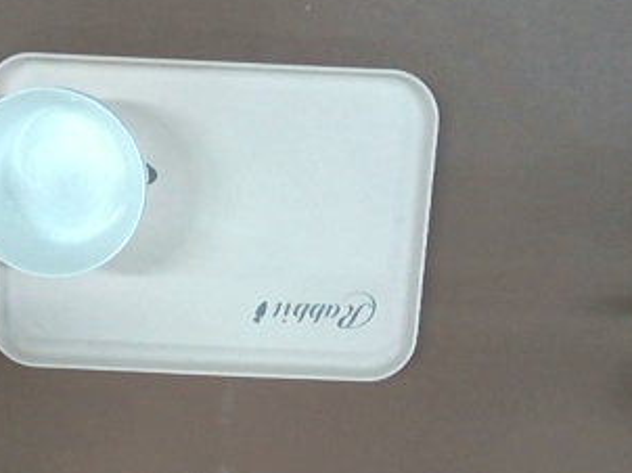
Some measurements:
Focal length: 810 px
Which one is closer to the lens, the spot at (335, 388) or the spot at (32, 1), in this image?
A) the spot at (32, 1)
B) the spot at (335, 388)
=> A
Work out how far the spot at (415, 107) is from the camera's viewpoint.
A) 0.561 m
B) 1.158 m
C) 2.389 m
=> A
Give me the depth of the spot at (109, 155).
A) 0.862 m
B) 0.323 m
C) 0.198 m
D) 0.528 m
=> D
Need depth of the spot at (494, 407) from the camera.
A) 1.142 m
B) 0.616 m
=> B
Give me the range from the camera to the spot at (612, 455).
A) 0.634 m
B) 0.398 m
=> A
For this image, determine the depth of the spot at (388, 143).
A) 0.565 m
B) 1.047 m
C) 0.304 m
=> A
